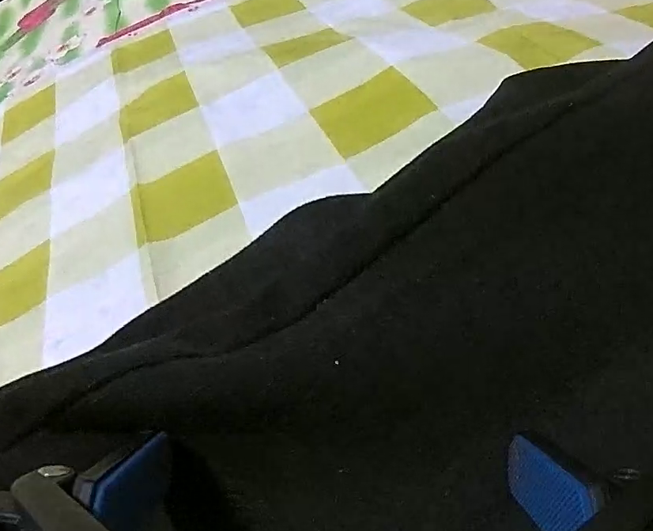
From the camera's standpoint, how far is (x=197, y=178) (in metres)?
0.30

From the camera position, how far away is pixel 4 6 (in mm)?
871

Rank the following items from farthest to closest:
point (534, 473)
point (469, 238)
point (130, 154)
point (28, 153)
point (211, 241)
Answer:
point (28, 153), point (130, 154), point (211, 241), point (469, 238), point (534, 473)

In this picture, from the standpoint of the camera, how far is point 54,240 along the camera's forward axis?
30.9cm

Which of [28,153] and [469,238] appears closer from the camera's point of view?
[469,238]

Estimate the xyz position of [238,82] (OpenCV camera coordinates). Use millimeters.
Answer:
(-57, -119, 367)

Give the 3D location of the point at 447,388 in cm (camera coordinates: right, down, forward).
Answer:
(3.1, 3.2, 14.7)

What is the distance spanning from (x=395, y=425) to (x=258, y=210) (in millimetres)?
151

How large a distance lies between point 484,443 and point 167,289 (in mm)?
158

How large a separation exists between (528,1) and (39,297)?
365 mm

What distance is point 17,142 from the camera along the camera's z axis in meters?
0.42

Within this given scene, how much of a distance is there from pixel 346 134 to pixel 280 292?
14.8cm

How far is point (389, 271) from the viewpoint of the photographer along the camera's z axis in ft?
0.55

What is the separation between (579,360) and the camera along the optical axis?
5.85 inches

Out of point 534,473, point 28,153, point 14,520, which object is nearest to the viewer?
point 14,520

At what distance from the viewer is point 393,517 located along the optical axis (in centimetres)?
13.5

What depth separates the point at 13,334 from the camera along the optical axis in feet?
0.85

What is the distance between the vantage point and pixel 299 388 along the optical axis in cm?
14.8

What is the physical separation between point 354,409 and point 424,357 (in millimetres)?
23

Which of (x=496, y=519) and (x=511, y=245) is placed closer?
(x=496, y=519)

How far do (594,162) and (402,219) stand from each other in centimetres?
7.0

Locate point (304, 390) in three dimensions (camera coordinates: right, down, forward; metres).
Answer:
(-0.006, 0.032, 0.148)

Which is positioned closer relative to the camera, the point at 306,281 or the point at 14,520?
the point at 14,520
